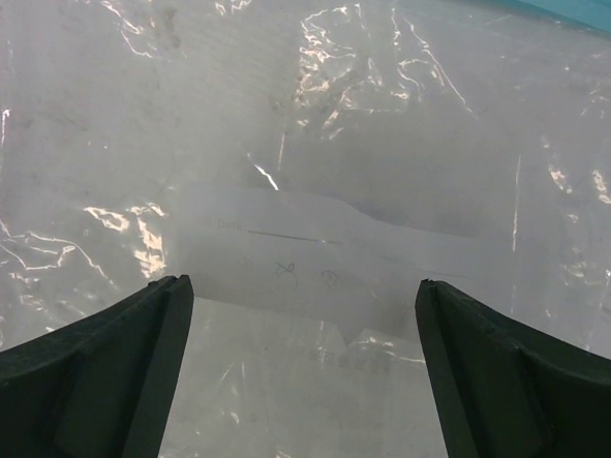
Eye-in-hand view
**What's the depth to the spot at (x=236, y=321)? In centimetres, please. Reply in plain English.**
The spot at (x=236, y=321) lies at roughly 21.4 cm from the camera.

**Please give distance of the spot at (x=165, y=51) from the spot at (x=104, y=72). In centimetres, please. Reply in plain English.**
In the real scene, the spot at (x=165, y=51) and the spot at (x=104, y=72) are separated by 2.8 cm, point to point.

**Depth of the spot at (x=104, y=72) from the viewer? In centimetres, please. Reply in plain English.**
The spot at (x=104, y=72) sits 19.0 cm from the camera.

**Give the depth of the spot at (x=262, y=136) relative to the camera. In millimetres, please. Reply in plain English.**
The spot at (x=262, y=136) sits 195 mm from the camera.

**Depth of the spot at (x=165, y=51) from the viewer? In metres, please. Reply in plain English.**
The spot at (x=165, y=51) appears at a camera distance of 0.188 m.

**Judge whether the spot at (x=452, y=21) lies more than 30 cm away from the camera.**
no

